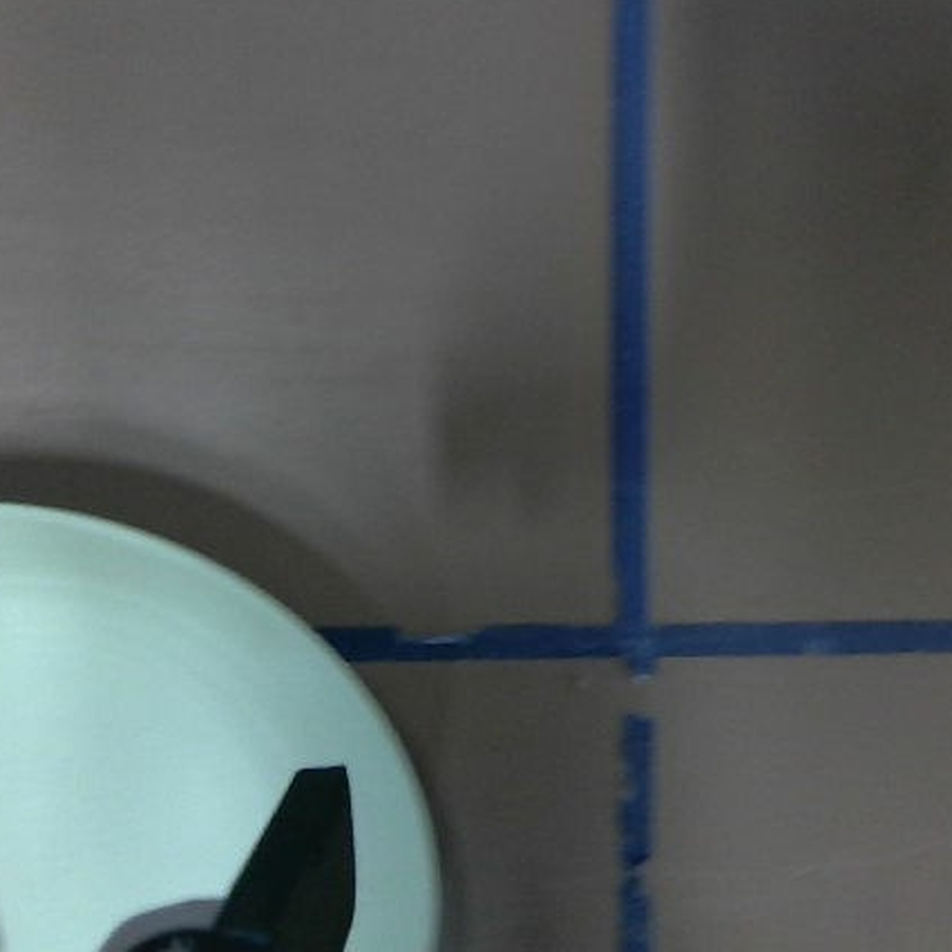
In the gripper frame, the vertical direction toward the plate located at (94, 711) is down.
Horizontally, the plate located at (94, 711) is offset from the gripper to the left.
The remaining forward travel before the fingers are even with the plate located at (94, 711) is 0.10 m.
